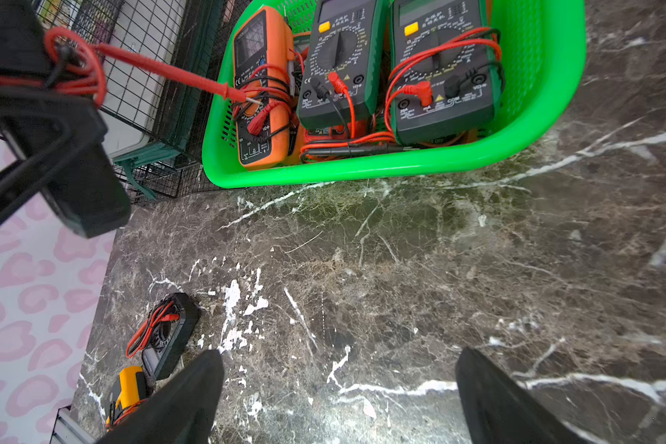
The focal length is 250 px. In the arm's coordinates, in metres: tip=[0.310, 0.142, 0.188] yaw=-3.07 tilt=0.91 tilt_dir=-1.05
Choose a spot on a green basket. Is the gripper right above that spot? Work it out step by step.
Green basket: pixel (542, 26)
Going straight down, the gripper lands at: (427, 334)
Gap right in the picture ≈ 0.112 m
Gap up in the picture ≈ 0.192 m
Picture right, in the arm's axes = (cos(yaw), sin(yaw)) = (cos(-3.07), sin(-3.07)) = (-0.997, -0.072)
Picture up, in the arm's axes = (-sin(yaw), cos(yaw)) = (0.072, -0.997)
Move = gap right * picture right + gap up * picture up = 0.112 * (-0.997, -0.072) + 0.192 * (0.072, -0.997) = (-0.098, -0.199) m
Goal = tip + move = (0.310, 0.142) + (-0.098, -0.199) = (0.212, -0.057) m
Distance to move = sqrt((-0.098)^2 + (-0.199)^2) = 0.222 m
Lined up (within 0.02 m)? 0.222 >= 0.02, so no
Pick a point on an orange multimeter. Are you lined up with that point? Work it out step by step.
Orange multimeter: pixel (263, 46)
Going straight down, the gripper lands at: (427, 334)
Gap right in the picture ≈ -0.134 m
Gap up in the picture ≈ 0.291 m
Picture right, in the arm's axes = (cos(yaw), sin(yaw)) = (cos(-3.07), sin(-3.07)) = (-0.997, -0.072)
Picture up, in the arm's axes = (-sin(yaw), cos(yaw)) = (0.072, -0.997)
Move = gap right * picture right + gap up * picture up = -0.134 * (-0.997, -0.072) + 0.291 * (0.072, -0.997) = (0.155, -0.280) m
Goal = tip + move = (0.310, 0.142) + (0.155, -0.280) = (0.465, -0.138) m
Distance to move = sqrt(0.155^2 + (-0.280)^2) = 0.320 m
Lined up (within 0.02 m)? 0.320 >= 0.02, so no
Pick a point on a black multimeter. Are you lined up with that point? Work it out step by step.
Black multimeter: pixel (349, 21)
Going straight down, the gripper lands at: (427, 334)
Gap right in the picture ≈ -0.030 m
Gap up in the picture ≈ 0.281 m
Picture right, in the arm's axes = (cos(yaw), sin(yaw)) = (cos(-3.07), sin(-3.07)) = (-0.997, -0.072)
Picture up, in the arm's axes = (-sin(yaw), cos(yaw)) = (0.072, -0.997)
Move = gap right * picture right + gap up * picture up = -0.030 * (-0.997, -0.072) + 0.281 * (0.072, -0.997) = (0.050, -0.278) m
Goal = tip + move = (0.310, 0.142) + (0.050, -0.278) = (0.360, -0.136) m
Distance to move = sqrt(0.050^2 + (-0.278)^2) = 0.282 m
Lined up (within 0.02 m)? 0.282 >= 0.02, so no
